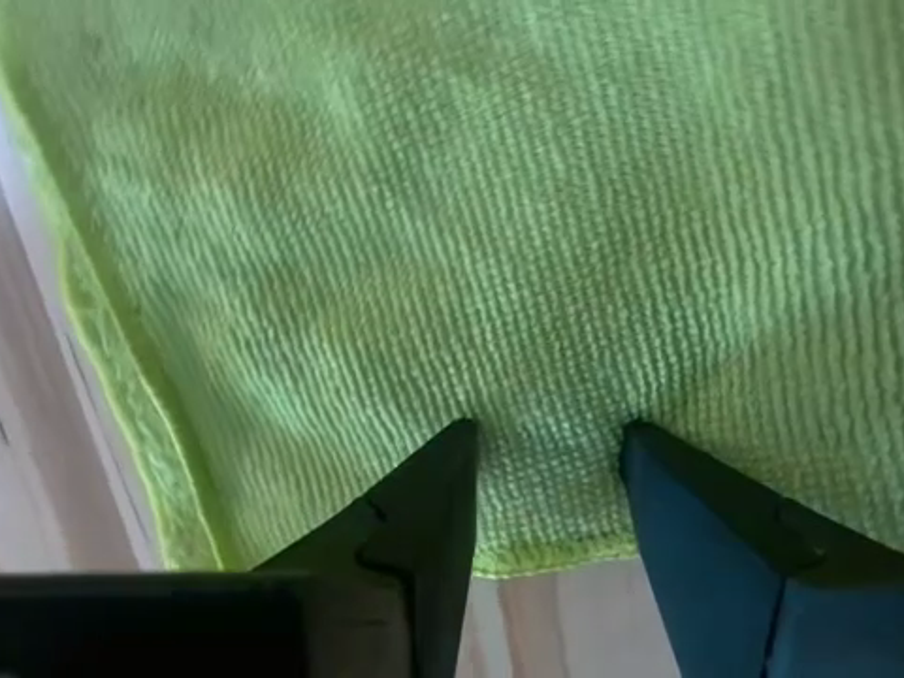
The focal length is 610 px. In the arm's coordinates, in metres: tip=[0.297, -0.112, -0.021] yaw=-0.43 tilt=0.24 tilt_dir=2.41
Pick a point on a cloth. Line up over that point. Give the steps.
Cloth: pixel (550, 217)
Spot straight below the gripper: (563, 451)
Offset right in the picture ≈ -0.002 m
Offset up in the picture ≈ 0.042 m
Picture right, in the arm's axes = (cos(yaw), sin(yaw)) = (cos(-0.43), sin(-0.43)) = (0.909, -0.417)
Picture up, in the arm's axes = (-sin(yaw), cos(yaw)) = (0.417, 0.909)
Move = offset right · picture right + offset up · picture up = -0.002 · (0.909, -0.417) + 0.042 · (0.417, 0.909) = (0.016, 0.039) m
Target = tip + move = (0.297, -0.112) + (0.016, 0.039) = (0.313, -0.073) m
Length of the move = √(0.016² + 0.039²) = 0.042 m
Already lined up (within 0.02 m)? 0.042 ≥ 0.02, so no
